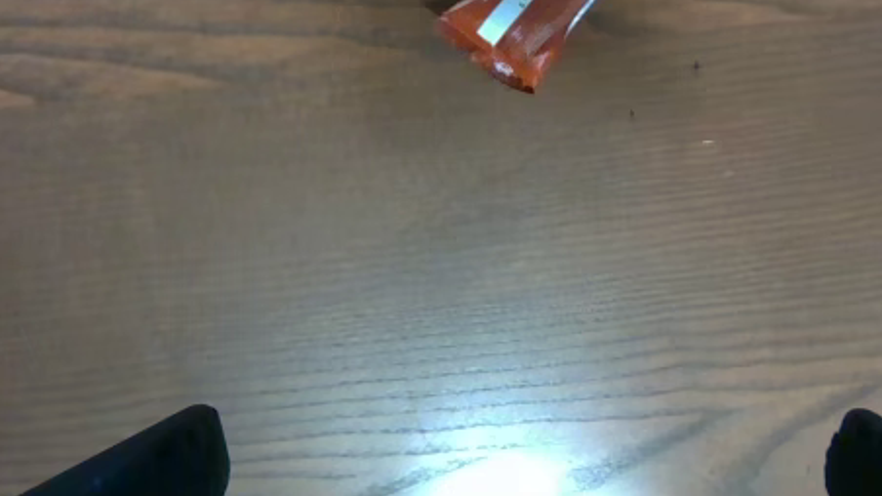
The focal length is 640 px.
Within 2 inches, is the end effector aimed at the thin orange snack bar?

yes

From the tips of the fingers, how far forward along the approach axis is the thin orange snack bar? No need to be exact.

8 inches

